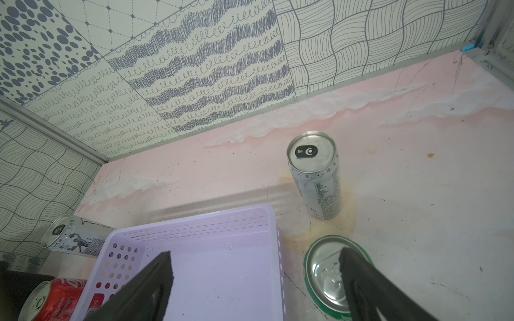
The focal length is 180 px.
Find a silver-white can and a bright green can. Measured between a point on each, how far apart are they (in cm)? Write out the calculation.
Silver-white can: pixel (313, 157), depth ≈ 19.8 cm
Bright green can: pixel (322, 274), depth ≈ 16.4 cm
Difference across the image ≈ 10.0 cm
Depth difference = 19.8 - 16.4 = 3.4 cm
Distance = √(difference across the image² + depth difference²) = √(10.0² + 3.4²) = 10.6 cm
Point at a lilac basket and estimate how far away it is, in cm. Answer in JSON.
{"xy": [223, 245], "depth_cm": 33.4}
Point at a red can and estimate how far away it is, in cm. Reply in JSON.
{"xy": [52, 300], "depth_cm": 28.4}
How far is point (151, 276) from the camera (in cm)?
7.7
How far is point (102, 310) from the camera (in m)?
0.061
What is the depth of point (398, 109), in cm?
35.1
